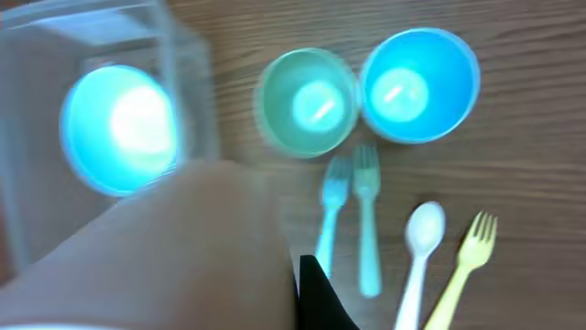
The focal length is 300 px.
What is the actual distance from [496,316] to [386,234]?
0.132m

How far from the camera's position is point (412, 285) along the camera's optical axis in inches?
11.66

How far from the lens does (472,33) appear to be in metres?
0.264

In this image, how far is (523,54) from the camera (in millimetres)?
258

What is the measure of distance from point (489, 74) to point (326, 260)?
0.237 meters

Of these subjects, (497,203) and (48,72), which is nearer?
(497,203)

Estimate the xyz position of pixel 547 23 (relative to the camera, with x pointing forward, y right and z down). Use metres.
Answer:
(0.251, 0.219, -0.119)

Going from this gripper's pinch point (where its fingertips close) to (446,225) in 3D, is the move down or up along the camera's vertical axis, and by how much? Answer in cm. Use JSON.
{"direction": "down", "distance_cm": 2.6}

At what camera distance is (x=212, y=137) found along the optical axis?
329mm

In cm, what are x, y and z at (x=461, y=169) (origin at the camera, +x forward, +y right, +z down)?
(28.1, 16.2, 0.5)

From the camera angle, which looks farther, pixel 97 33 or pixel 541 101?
pixel 97 33

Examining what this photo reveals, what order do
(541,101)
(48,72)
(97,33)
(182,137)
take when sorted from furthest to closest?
1. (48,72)
2. (97,33)
3. (541,101)
4. (182,137)

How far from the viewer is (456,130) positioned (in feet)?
0.908

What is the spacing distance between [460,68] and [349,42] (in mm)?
115

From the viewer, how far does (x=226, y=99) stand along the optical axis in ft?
1.050

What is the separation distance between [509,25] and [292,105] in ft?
0.669

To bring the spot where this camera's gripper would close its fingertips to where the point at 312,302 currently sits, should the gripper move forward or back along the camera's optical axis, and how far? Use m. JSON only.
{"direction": "back", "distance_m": 0.032}

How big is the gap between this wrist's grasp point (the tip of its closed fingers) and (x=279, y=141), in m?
0.148

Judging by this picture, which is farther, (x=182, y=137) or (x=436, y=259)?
(x=436, y=259)

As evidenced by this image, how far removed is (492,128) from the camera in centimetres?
27.1

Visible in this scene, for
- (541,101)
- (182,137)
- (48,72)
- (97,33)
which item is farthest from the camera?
(48,72)

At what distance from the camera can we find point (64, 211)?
12.57 inches

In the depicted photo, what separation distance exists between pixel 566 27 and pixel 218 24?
1.037 ft

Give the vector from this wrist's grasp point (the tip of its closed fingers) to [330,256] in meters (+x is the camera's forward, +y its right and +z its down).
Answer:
(0.222, 0.044, 0.064)

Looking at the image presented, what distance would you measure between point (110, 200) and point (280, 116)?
0.252 m

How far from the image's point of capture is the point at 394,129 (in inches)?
10.56

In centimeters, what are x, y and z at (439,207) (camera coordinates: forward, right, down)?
(27.9, 14.0, 4.2)
